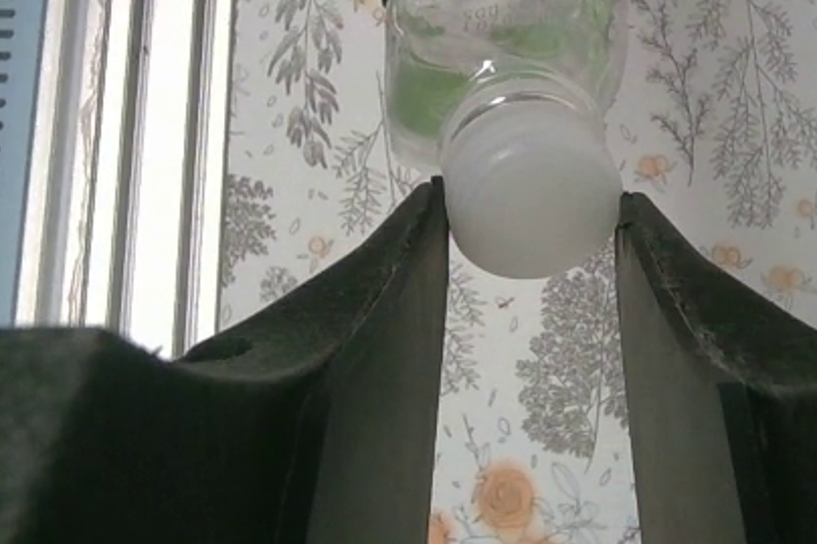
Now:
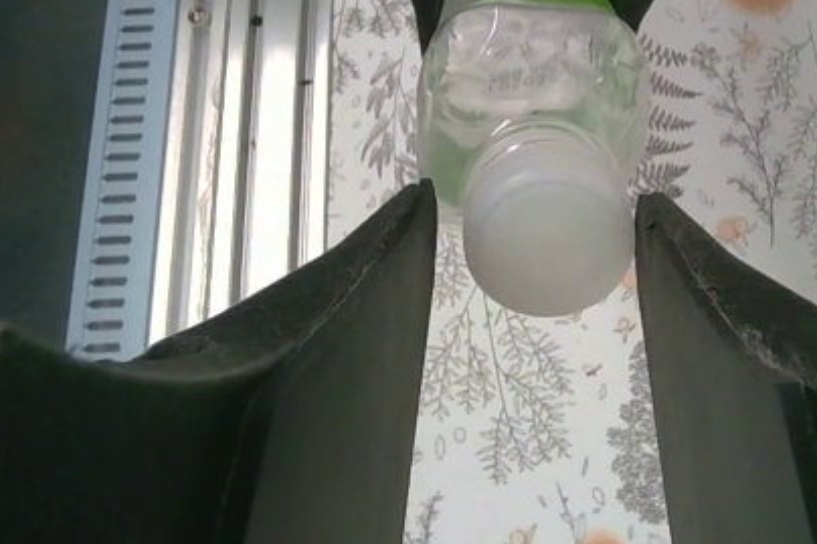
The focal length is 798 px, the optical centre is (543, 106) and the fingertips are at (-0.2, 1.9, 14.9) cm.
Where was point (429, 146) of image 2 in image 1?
[397, 88]
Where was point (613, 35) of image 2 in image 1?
out of view
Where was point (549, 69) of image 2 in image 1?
[526, 5]
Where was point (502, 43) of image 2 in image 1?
out of view
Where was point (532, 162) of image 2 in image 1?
[524, 126]
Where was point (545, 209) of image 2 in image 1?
[536, 179]
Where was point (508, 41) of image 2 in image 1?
out of view
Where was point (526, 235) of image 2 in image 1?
[516, 205]
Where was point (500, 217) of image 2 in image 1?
[490, 186]
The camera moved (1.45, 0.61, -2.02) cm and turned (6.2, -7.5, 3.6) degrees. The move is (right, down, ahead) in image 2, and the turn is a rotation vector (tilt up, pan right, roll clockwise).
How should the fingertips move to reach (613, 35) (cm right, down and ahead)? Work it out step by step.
In image 1: out of view, so can't triangulate
Depth by eye ~ 19.2 cm
Right of the camera = (x - centre x) * depth / focal length = (613 - 543) * 19.2 / 798 = 1.7 cm
Down from the camera = (y - centre y) * depth / focal length = (35 - 106) * 19.2 / 798 = -1.7 cm
Offset = (right, down, depth) - fingertips = (1.7, -1.7, 19.2) - (-0.2, 1.9, 14.9) = (1.9, -3.6, 4.3) cm
Between the fingers? no
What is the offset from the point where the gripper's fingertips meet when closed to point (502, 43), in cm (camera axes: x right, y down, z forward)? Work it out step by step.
In image 1: out of view, so can't triangulate
Depth by eye ~ 18.4 cm
Right of the camera = (x - centre x) * depth / focal length = (502 - 543) * 18.4 / 798 = -0.9 cm
Down from the camera = (y - centre y) * depth / focal length = (43 - 106) * 18.4 / 798 = -1.5 cm
Offset = (right, down, depth) - fingertips = (-0.9, -1.5, 18.4) - (-0.2, 1.9, 14.9) = (-0.7, -3.4, 3.5) cm
Between the fingers? no
